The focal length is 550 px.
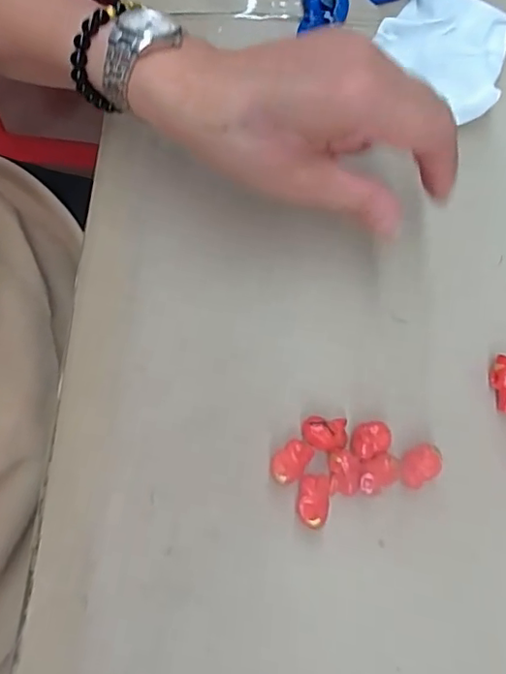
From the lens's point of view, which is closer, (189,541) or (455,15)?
(189,541)

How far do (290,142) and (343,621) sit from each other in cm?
20.1

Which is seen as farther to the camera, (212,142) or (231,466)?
(231,466)

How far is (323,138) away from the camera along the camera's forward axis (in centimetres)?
21.4

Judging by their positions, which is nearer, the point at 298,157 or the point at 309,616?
the point at 298,157

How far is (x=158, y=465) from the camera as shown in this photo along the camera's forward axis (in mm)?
274

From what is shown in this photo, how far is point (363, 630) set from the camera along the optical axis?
270 mm

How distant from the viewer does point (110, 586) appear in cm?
26.5

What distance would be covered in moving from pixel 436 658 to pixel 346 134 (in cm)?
21.7

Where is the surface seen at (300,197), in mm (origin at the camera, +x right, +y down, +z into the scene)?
(20, -64, 236)

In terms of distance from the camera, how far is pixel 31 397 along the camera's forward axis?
0.298 meters

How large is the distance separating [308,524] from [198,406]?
69 millimetres

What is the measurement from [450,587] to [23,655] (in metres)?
0.183

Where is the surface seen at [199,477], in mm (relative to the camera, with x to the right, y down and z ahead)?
(-26, 59, 275)

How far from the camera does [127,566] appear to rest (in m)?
0.266

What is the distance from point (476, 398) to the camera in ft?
0.963

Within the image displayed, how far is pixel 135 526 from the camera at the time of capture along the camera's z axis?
269 mm

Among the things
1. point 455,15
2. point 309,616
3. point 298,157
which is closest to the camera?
point 298,157

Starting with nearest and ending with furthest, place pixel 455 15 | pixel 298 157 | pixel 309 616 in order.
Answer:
pixel 298 157 → pixel 309 616 → pixel 455 15

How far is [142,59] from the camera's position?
22.0cm

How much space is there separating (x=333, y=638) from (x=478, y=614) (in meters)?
0.062

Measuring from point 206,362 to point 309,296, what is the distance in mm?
62

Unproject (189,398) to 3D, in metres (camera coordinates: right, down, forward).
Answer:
(-0.032, 0.025, 0.281)
